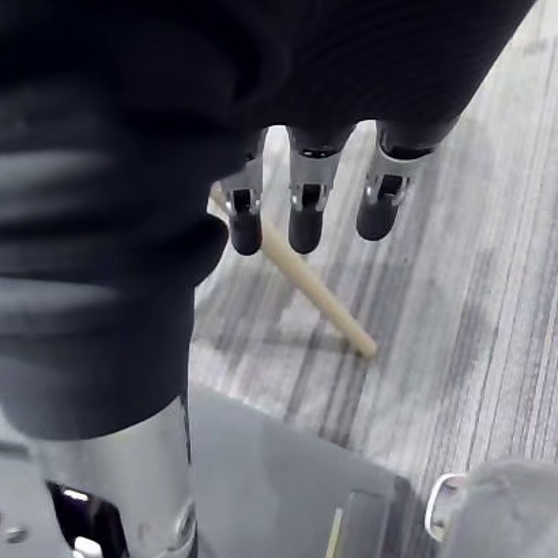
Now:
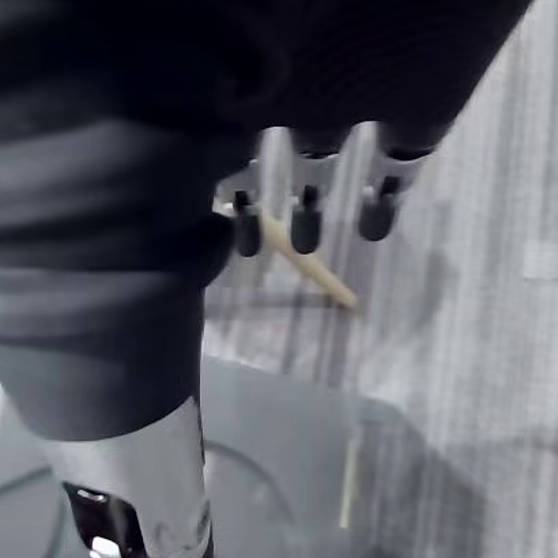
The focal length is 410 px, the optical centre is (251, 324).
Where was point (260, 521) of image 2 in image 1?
out of view
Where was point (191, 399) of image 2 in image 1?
on the gripper
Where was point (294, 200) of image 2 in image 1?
on the gripper
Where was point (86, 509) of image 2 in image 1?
on the gripper
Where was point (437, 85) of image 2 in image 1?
on the gripper
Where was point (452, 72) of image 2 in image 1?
on the gripper
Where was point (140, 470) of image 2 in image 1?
on the gripper
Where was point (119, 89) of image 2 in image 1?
on the gripper
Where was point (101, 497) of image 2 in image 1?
on the gripper
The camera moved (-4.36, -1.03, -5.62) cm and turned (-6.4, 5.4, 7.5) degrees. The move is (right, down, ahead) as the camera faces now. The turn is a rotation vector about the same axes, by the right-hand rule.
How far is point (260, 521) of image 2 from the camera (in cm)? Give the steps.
Same point in image 1: out of view, so can't triangulate
Depth by eye ~ 30.5 cm
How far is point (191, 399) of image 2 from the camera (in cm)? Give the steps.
Same point in image 1: it moves with the camera, so can't triangulate
Depth by eye ~ 7.0 cm
